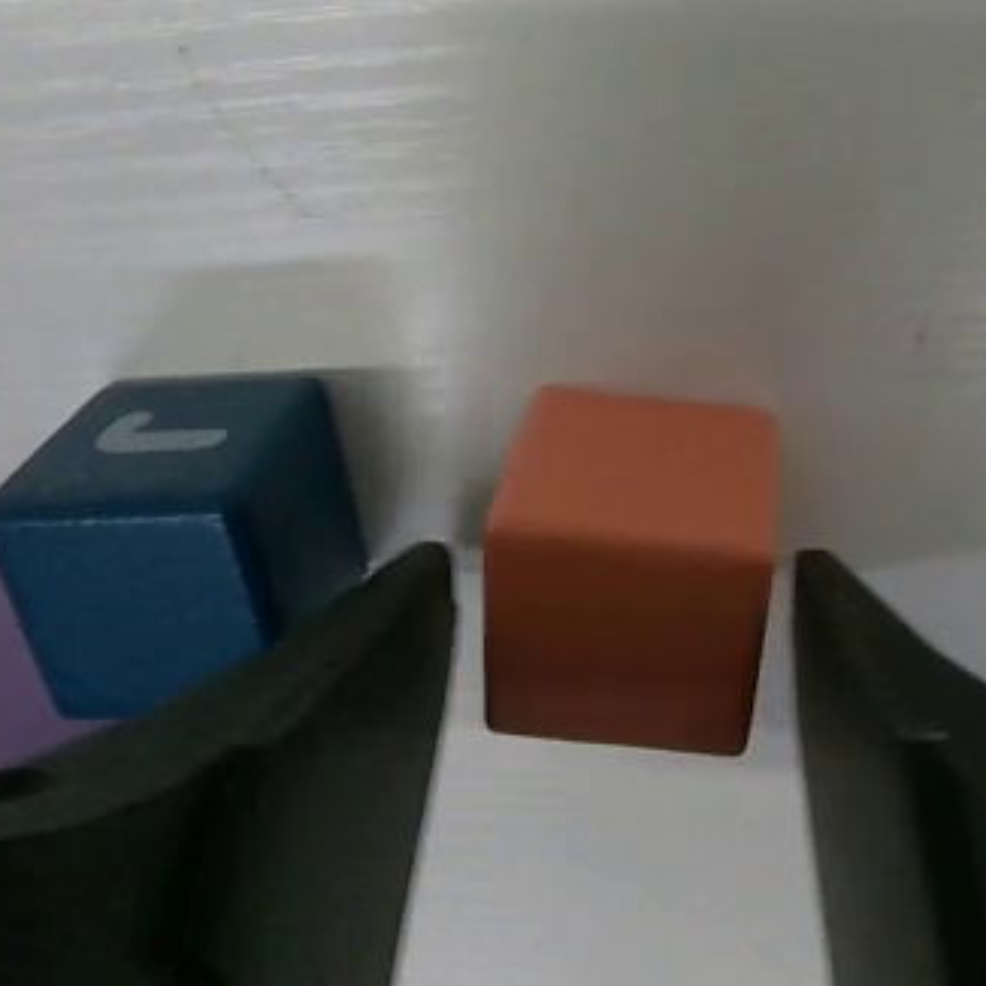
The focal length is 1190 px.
1. If a spotlight sweeping sideways lit the dark blue block at x=170, y=536 first and then the orange block at x=633, y=567, which way was it moving, right or left?
right
2. After a 90-degree clockwise rotation of the image, is the orange block at x=633, y=567 positioned above or below the dark blue block at x=170, y=536?
below
